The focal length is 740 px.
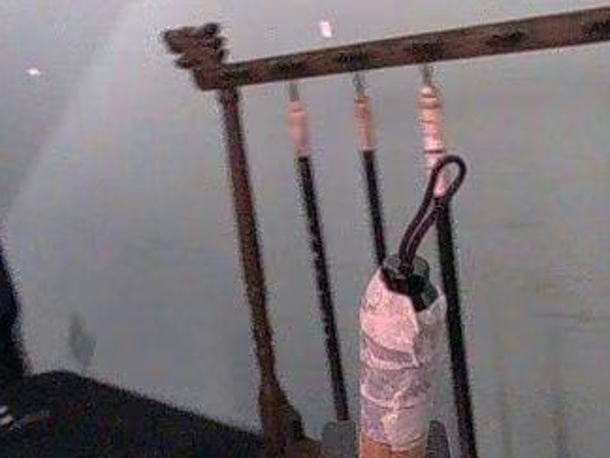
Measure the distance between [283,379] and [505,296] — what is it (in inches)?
10.14

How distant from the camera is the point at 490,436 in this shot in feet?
1.742

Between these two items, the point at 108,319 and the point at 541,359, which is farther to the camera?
the point at 108,319

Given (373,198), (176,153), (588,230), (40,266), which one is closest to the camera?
(373,198)

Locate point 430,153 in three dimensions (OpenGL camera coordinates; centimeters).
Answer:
(5.7, 3.4, -33.3)

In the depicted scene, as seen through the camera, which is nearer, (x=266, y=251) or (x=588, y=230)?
(x=588, y=230)

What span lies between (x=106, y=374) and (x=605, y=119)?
687mm

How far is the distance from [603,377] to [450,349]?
0.509ft

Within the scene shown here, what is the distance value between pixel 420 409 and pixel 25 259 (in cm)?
92.8

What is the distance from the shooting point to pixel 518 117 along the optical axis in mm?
444

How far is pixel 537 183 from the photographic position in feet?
1.470

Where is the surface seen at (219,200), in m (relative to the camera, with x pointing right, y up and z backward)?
(-0.075, 0.026, -0.669)

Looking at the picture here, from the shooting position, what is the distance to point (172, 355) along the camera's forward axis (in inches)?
31.35

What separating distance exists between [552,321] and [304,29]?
271 mm

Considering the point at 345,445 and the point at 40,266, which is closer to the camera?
the point at 345,445

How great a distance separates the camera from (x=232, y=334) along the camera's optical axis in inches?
28.01

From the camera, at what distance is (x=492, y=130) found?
0.459 meters

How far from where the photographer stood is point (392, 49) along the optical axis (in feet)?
1.119

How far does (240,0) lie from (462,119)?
216mm

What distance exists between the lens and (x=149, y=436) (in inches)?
29.78

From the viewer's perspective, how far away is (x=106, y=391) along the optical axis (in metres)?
0.890

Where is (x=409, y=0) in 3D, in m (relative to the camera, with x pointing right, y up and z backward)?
(0.068, 0.148, -0.475)

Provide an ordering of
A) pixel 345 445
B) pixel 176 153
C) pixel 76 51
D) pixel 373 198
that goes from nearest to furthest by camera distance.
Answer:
pixel 345 445
pixel 373 198
pixel 176 153
pixel 76 51
